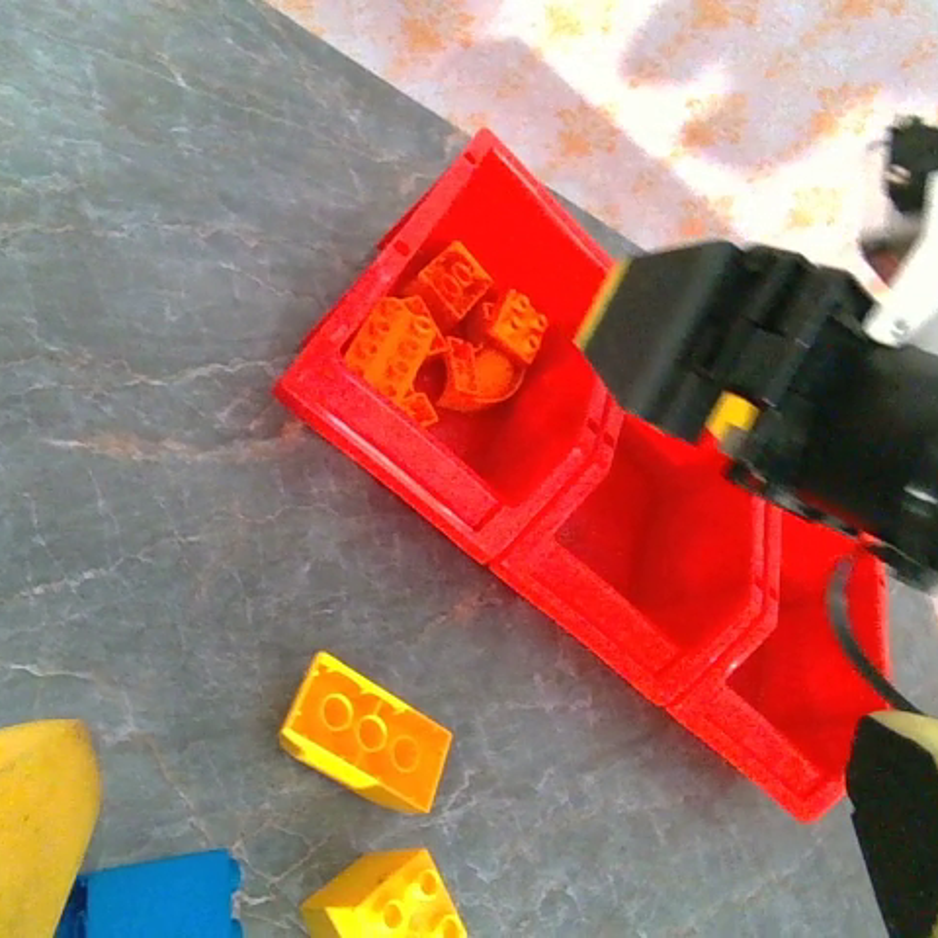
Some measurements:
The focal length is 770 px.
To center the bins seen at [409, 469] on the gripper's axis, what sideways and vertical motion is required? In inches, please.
The sideways and vertical offset from the gripper's axis to the bins seen at [409, 469] is 1.0 in to the left and 2.7 in down.
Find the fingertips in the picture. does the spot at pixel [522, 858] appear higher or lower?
In the picture, the spot at pixel [522, 858] appears lower than the fingertips.
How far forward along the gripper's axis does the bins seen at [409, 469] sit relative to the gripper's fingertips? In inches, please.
Moving straight along its axis, the tool tip reaches the level of the bins seen at [409, 469] after 8.7 in.
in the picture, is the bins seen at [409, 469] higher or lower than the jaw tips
The bins seen at [409, 469] is higher in the picture.
